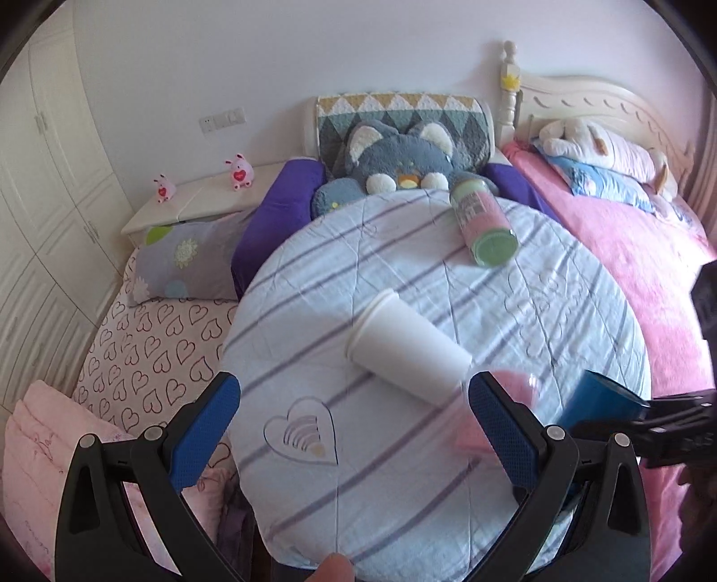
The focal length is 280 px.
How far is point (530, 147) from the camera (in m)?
0.952
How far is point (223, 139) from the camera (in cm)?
113.5
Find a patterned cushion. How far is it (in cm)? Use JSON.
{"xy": [466, 118], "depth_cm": 84.8}
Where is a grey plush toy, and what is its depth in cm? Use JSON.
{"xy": [386, 160], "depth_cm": 84.8}
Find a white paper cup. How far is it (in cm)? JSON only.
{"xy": [394, 342], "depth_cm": 21.3}
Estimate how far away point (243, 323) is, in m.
0.311
